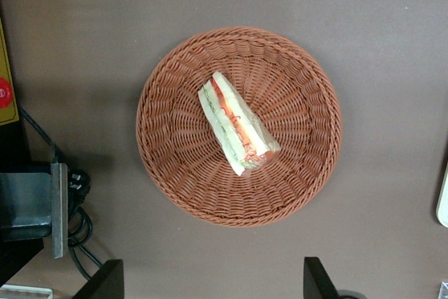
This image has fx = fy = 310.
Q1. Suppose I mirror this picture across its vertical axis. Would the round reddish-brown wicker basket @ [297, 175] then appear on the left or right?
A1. left

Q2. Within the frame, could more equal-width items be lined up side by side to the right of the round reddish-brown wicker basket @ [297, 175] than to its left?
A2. no

